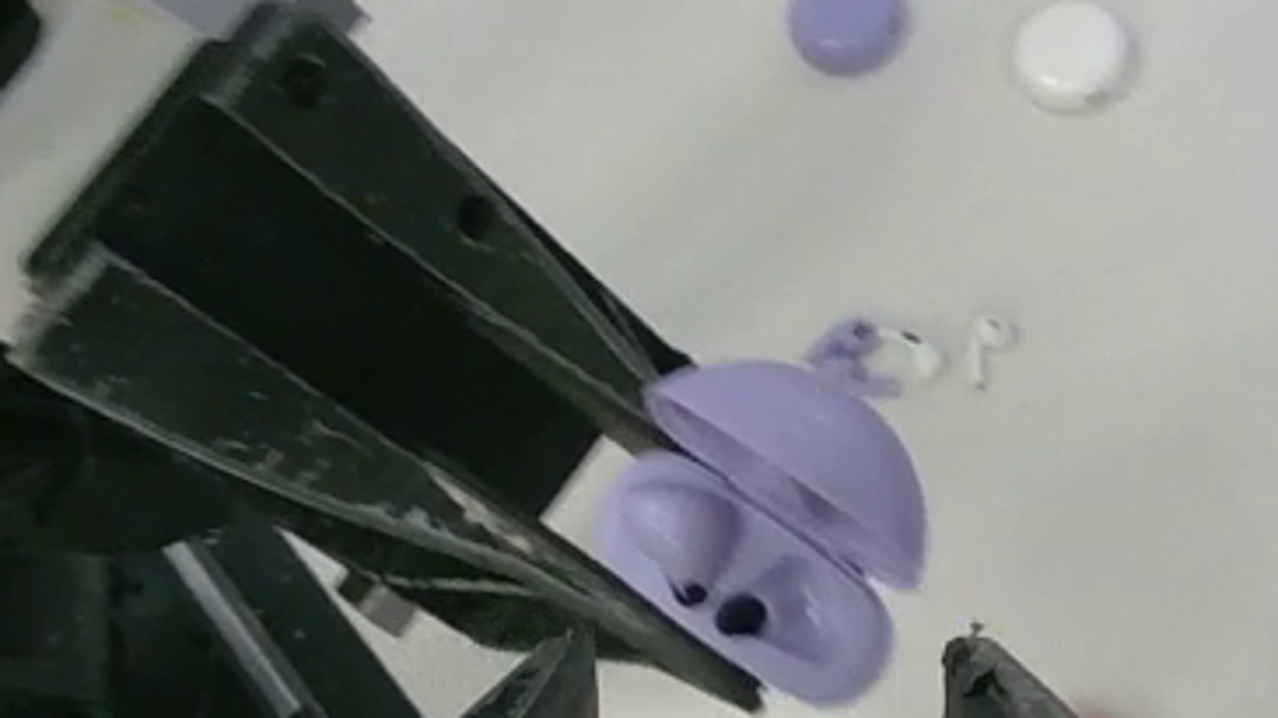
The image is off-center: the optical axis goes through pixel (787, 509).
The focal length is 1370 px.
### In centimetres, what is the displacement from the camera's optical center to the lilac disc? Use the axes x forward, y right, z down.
59.8, 2.6, -21.6

